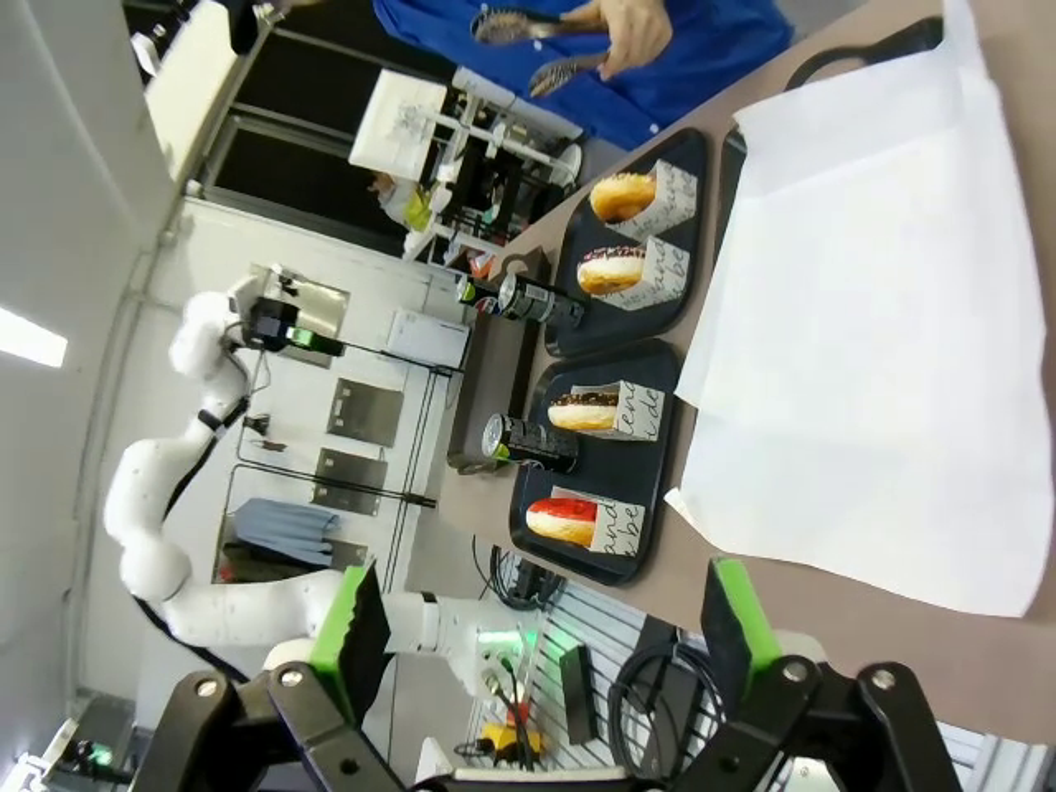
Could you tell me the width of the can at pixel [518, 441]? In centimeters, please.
Around 4.7 centimeters, I'd say.
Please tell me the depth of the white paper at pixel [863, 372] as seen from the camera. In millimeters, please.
Estimated at 369 millimeters.
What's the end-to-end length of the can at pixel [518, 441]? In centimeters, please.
12.0 centimeters, roughly.
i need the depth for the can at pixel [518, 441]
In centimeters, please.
Roughly 69.1 centimeters from the viewpoint.
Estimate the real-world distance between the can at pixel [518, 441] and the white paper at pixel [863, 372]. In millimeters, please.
Approximately 408 millimeters.
